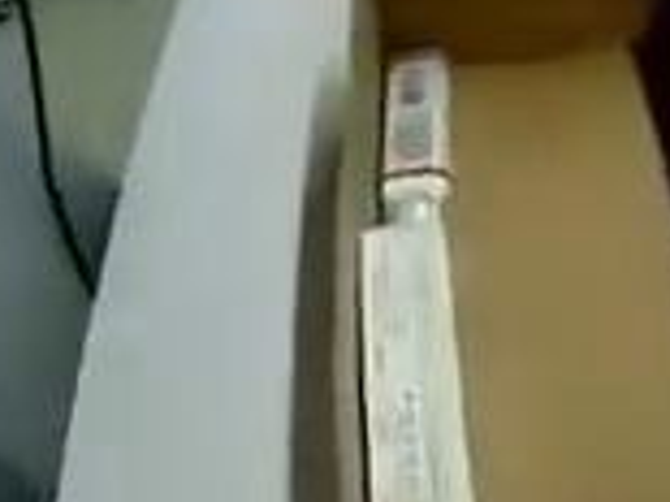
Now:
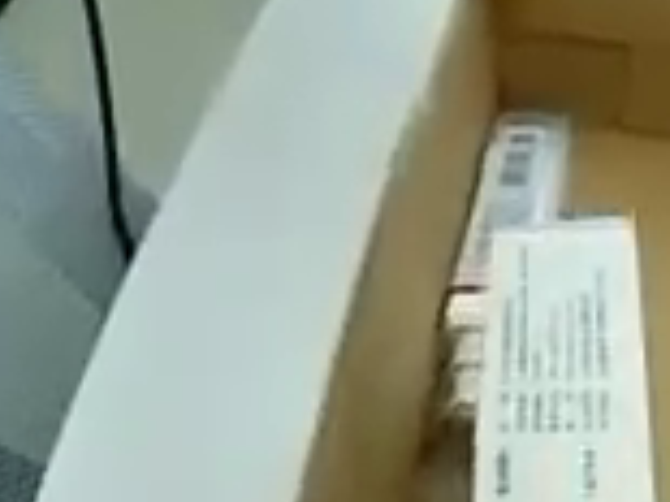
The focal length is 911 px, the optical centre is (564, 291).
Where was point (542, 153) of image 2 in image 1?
[429, 83]
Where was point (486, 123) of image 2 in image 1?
[381, 68]
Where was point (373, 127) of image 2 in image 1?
[288, 94]
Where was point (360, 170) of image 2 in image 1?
[285, 126]
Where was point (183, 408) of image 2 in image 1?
[182, 319]
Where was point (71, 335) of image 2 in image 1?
[66, 311]
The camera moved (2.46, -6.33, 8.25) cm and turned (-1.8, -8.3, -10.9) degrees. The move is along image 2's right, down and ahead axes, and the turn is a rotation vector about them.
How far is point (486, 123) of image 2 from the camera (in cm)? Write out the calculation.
Same point in image 1: (381, 68)
Lens distortion: too large to triangulate
Estimated depth ~ 31.7 cm
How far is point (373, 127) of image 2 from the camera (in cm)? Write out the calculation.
Same point in image 1: (288, 94)
Lens distortion: too large to triangulate
Estimated depth ~ 35.7 cm
